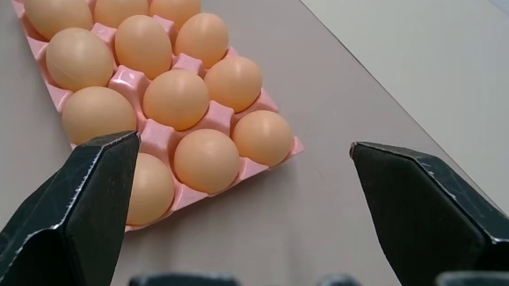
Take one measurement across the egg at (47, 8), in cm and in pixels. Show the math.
Real size ≈ 4.0 cm
Edge pixels: (26, 14), (83, 0)
Size in the image = √((83 - 26)² + (14 - 0)²) = 59 px
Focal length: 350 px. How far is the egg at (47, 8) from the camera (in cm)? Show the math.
Distance from the camera = focal length × real size / size in the image = 350 × 4.0 / 59 = 23.7 cm
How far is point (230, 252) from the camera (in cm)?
20.6
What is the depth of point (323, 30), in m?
0.392
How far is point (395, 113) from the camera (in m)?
0.327
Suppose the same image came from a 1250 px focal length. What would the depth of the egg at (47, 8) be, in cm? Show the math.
Distance from the camera = focal length × real size / size in the image = 1250 × 4.0 / 59 = 84.7 cm
